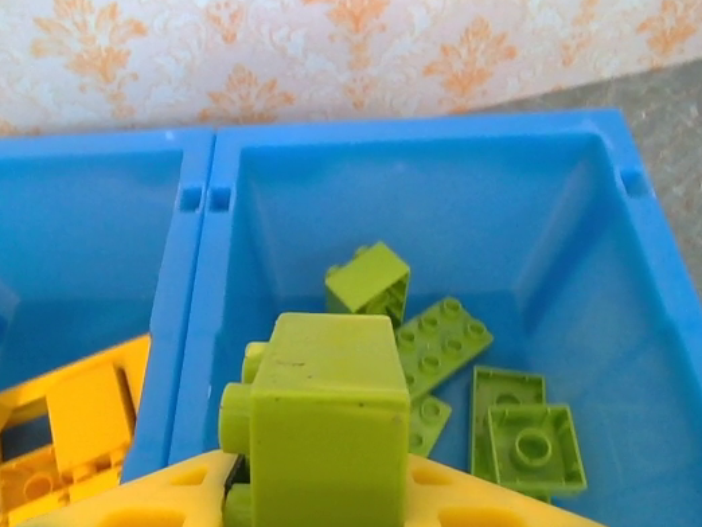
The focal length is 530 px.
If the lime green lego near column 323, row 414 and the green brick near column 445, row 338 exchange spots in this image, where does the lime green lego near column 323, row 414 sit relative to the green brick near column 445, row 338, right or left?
Right
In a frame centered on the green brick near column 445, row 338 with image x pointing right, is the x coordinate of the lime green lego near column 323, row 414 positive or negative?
Negative
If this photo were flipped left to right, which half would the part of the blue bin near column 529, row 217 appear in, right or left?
Left
